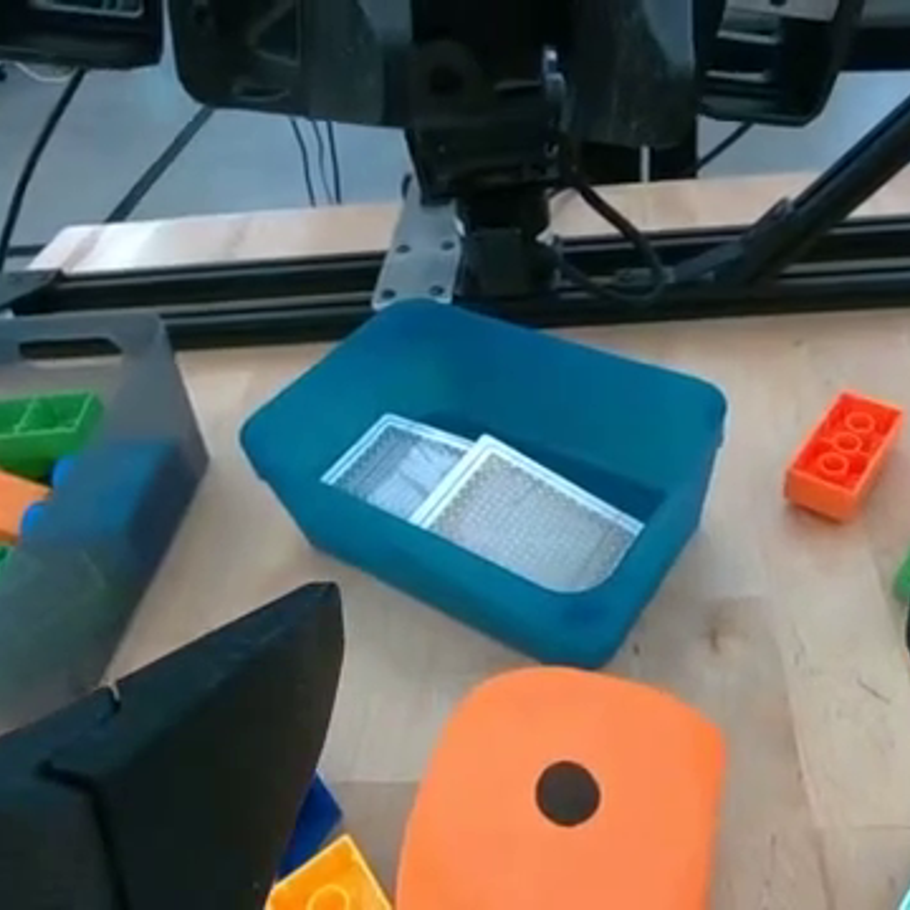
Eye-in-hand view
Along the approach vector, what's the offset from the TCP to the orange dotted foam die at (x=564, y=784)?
7.9 cm.
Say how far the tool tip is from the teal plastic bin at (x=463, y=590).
21.8 cm.
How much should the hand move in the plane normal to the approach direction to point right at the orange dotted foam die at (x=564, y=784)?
Left by 0.5 cm, down by 9.9 cm.
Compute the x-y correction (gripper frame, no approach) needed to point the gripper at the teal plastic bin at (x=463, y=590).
Left by 4.3 cm, down by 10.1 cm.
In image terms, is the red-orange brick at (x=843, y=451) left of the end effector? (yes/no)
No.
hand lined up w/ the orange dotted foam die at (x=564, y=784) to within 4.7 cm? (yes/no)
No.
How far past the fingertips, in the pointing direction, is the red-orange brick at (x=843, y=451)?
25.8 cm.
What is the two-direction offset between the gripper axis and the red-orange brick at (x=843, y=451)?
Right by 12.6 cm, down by 6.7 cm.
